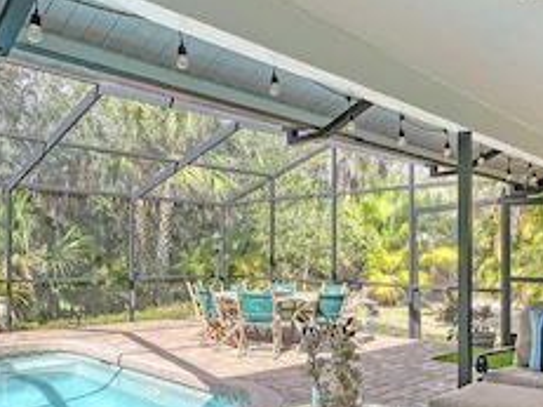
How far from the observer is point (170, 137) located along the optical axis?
1130cm

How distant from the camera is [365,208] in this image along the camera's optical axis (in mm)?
10077

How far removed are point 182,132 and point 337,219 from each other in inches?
137

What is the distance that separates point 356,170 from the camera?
10.7 m

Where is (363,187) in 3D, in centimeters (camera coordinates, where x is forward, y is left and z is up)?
(1022, -149, 21)

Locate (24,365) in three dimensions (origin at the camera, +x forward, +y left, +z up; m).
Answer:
(7.04, 3.05, -2.01)

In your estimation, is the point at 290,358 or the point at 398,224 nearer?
the point at 290,358

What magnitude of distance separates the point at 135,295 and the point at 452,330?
4998 millimetres

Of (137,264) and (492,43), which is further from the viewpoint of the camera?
(137,264)

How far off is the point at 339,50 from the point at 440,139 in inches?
129

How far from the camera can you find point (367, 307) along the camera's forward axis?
9653mm

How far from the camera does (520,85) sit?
5.12m

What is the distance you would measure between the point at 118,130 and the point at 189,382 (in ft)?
20.1

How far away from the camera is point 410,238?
30.6ft

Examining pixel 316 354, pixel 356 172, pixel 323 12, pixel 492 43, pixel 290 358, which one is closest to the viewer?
pixel 316 354

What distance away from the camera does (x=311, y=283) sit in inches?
412

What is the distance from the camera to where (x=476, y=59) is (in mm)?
4517

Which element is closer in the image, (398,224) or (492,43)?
(492,43)

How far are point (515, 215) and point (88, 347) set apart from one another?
6.16m

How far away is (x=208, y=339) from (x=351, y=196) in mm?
3555

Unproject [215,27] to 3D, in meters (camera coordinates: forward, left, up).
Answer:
(2.96, 0.28, 0.81)

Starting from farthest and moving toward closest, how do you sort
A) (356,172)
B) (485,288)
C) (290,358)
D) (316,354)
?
(356,172) > (485,288) > (290,358) > (316,354)

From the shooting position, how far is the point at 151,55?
3918mm
